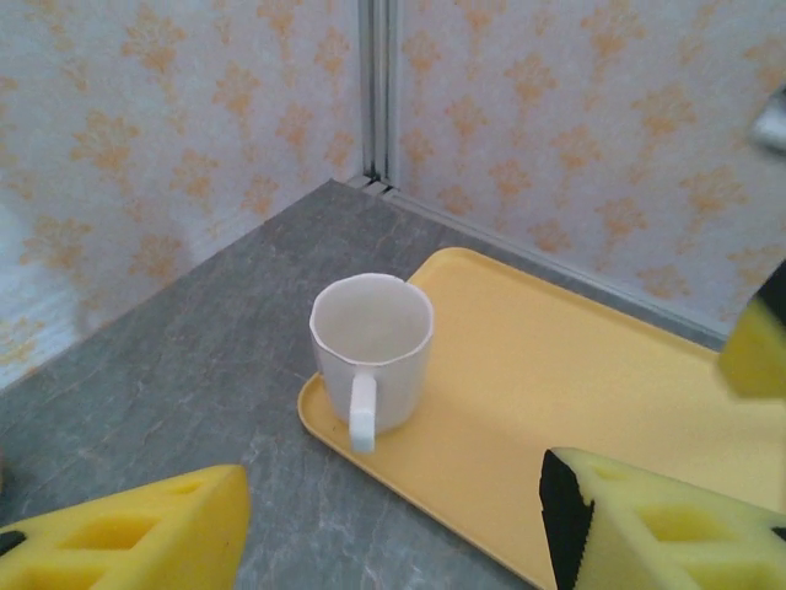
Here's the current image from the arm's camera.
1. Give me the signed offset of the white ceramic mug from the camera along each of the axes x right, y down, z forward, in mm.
(-11, 18, 359)
